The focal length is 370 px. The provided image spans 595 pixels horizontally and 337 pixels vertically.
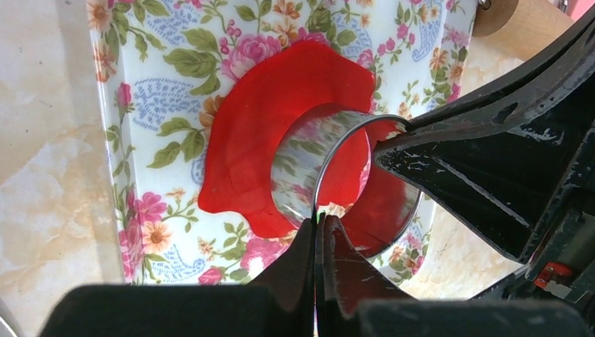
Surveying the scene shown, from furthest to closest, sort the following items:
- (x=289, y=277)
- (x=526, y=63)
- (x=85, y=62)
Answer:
(x=85, y=62) > (x=526, y=63) > (x=289, y=277)

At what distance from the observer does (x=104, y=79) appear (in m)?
0.140

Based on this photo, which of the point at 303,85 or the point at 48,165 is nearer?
the point at 48,165

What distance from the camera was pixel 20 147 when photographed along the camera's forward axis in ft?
0.484

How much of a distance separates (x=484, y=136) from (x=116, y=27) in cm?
14.5

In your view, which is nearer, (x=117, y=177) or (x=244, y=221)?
(x=117, y=177)

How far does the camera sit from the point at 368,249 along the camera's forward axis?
176 mm

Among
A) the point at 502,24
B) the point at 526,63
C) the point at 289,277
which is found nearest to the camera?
the point at 289,277

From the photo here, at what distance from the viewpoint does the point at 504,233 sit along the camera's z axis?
14.2 cm

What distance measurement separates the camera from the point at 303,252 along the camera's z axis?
103 millimetres

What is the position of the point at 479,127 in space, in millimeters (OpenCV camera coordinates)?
(63, -14, 125)

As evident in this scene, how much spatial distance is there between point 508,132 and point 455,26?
14.9 centimetres

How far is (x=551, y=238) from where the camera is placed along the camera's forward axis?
111mm

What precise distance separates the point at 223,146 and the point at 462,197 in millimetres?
114

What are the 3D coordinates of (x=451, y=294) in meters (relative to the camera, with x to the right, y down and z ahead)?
(0.014, 0.011, 0.032)

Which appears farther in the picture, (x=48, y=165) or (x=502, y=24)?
(x=502, y=24)

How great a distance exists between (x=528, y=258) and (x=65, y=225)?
19.1cm

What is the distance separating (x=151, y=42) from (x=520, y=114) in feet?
0.462

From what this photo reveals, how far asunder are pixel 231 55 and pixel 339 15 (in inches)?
2.49

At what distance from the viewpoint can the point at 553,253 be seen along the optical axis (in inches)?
4.56

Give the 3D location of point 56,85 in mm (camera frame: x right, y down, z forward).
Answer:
(-91, -31, 146)

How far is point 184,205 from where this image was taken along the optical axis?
18.7cm

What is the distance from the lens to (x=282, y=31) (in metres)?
0.182
